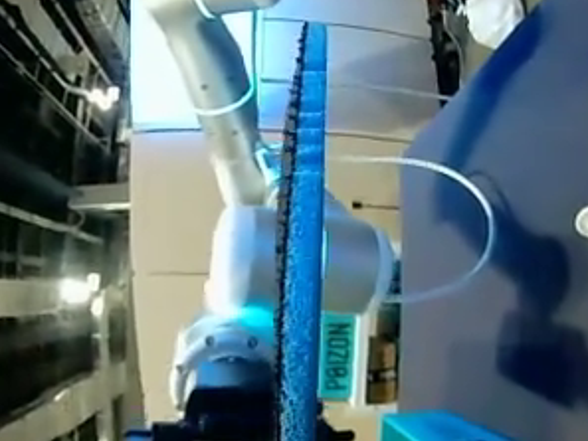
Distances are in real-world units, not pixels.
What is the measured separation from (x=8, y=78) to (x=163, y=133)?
3911mm

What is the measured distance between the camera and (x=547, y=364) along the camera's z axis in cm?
45.4

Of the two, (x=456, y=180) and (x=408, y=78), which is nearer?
(x=456, y=180)

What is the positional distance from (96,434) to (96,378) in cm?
101.9

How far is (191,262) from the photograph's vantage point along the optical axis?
7.584 feet

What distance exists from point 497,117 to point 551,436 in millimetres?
501

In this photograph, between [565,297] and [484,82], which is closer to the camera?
[565,297]

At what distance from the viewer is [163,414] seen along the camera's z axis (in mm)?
2347

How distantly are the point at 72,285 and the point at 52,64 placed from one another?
345.6 cm

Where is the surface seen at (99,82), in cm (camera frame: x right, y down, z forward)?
(-327.7, -252.2, 642.3)

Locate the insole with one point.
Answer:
(299,295)

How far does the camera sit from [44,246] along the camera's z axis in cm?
530.5

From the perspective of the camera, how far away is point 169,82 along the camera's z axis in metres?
2.012

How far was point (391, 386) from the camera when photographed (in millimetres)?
1813

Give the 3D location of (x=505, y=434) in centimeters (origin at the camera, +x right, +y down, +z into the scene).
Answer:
(32.6, 31.0, 51.6)

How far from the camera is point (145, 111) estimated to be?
2.132m

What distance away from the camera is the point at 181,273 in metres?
2.312

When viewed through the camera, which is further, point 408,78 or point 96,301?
point 96,301
